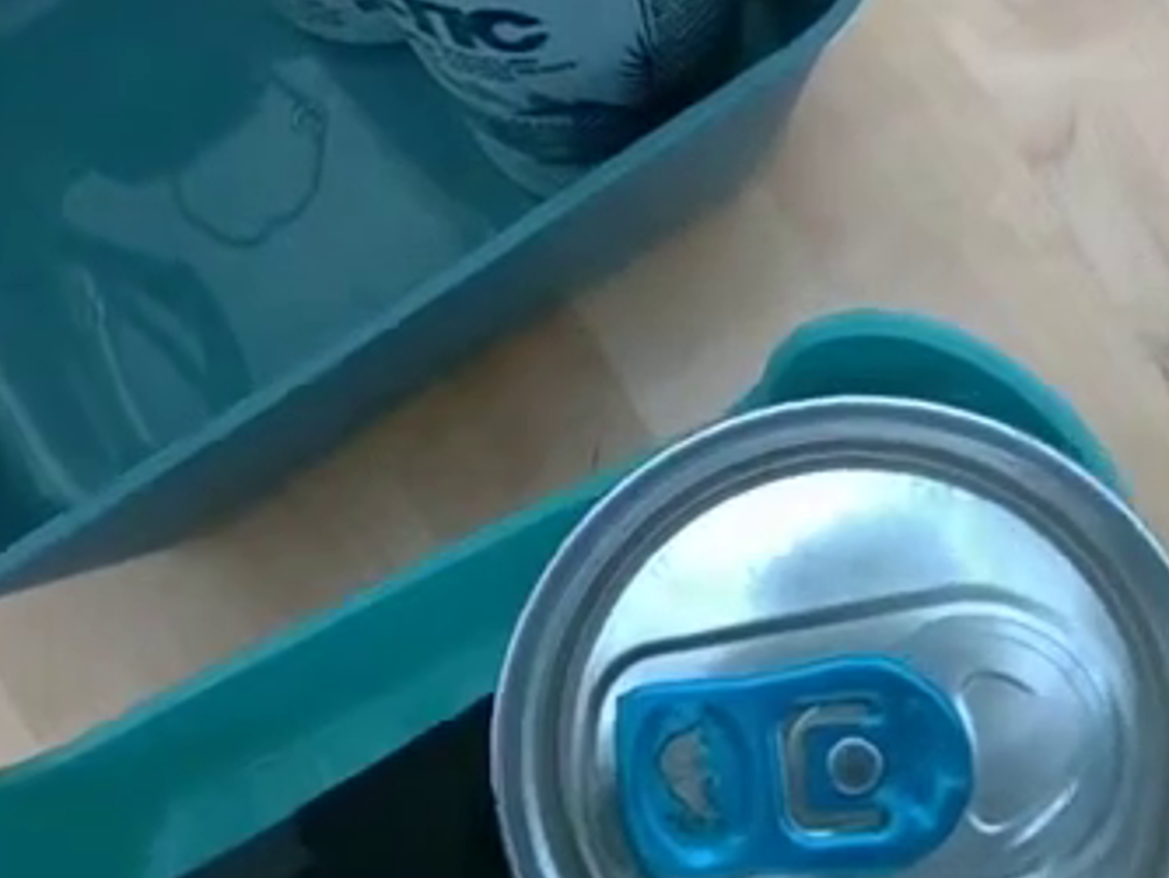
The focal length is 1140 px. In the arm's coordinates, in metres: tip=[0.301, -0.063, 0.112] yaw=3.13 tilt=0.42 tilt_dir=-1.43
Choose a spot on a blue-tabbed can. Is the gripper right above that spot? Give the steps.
Blue-tabbed can: pixel (859, 774)
Where the gripper would land: (848, 711)
Offset right in the picture ≈ 0.000 m
Offset up in the picture ≈ -0.001 m
Picture right, in the arm's axes = (cos(yaw), sin(yaw)) = (cos(3.13), sin(3.13)) = (-1.000, 0.012)
Picture up, in the arm's axes = (-sin(yaw), cos(yaw)) = (-0.012, -1.000)
Move = offset right × picture right + offset up × picture up = 0.000 × (-1.000, 0.012) + (-0.001) × (-0.012, -1.000) = (0.000, 0.001) m
New position = tip + move = (0.301, -0.063) + (0.000, 0.001) = (0.301, -0.062) m
Distance to move = √(0.000² + 0.001²) = 0.001 m
Lined up (within 0.02 m)? 0.001 < 0.02, so yes
